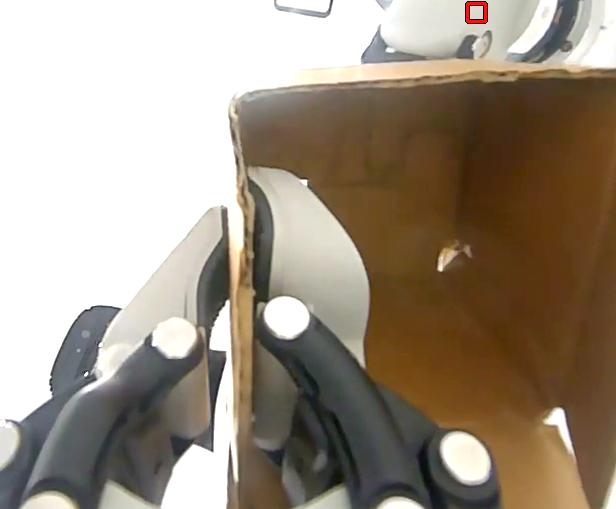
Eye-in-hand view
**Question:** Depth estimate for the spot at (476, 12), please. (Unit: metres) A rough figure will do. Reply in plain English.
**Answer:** It's 0.2 m away.

